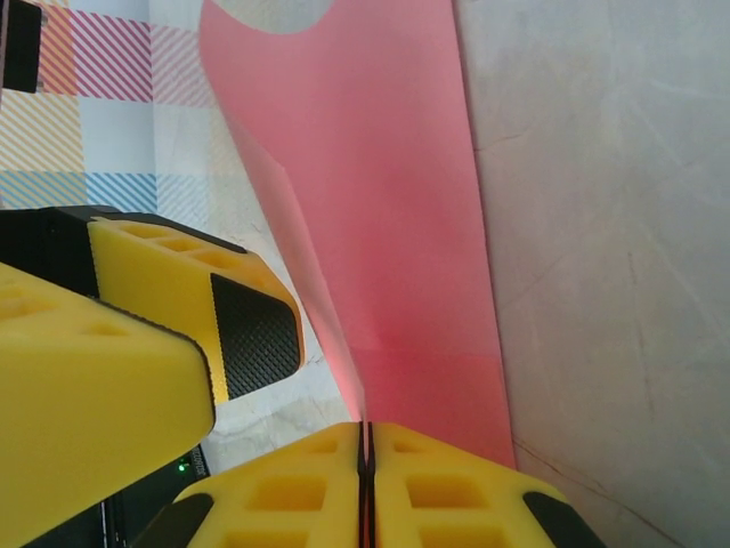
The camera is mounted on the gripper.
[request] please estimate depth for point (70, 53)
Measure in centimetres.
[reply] 48.5 centimetres.
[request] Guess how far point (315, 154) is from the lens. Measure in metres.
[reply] 0.127 metres.
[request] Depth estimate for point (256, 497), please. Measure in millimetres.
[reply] 65 millimetres.
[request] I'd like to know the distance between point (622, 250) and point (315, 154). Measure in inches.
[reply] 3.4 inches.
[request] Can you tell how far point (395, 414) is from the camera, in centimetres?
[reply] 10.9 centimetres.
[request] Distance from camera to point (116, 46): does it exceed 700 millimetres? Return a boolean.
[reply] False
